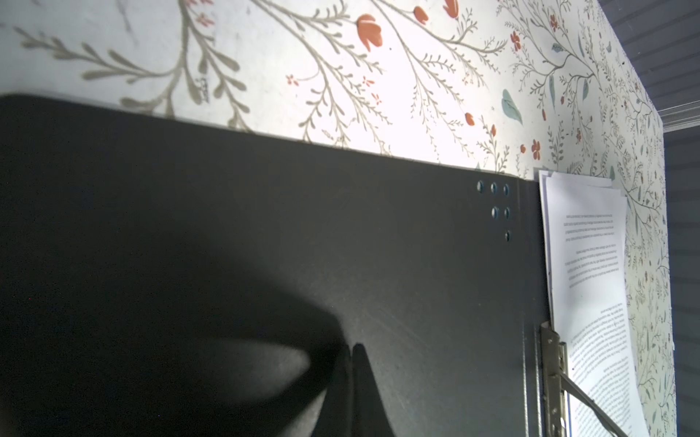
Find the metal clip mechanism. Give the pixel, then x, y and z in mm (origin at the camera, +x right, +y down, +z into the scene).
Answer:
(553, 362), at (153, 101, 184)

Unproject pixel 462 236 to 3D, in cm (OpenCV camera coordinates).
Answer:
(6.4, 1.0, 14.2)

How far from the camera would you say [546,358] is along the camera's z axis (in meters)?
0.19

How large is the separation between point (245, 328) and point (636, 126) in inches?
24.55

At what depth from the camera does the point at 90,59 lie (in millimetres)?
64

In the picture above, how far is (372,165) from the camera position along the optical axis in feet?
0.36

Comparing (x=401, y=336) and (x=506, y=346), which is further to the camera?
(x=506, y=346)

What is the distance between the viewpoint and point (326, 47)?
0.334 feet

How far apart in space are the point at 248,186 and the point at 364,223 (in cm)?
4.9

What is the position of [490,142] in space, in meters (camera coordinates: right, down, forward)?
(0.094, -0.048, 0.165)

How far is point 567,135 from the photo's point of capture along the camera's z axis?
0.24 m

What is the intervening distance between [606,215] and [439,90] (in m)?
0.29

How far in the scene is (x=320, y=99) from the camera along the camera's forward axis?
0.10 metres

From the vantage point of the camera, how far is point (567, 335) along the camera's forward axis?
8.15 inches

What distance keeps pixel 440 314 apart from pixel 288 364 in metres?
0.08

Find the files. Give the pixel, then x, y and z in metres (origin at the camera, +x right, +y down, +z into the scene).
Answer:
(583, 264), at (0.225, 0.042, 0.237)

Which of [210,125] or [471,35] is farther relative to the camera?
[471,35]

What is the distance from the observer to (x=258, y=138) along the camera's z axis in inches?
3.34

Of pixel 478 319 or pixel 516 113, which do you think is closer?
pixel 478 319
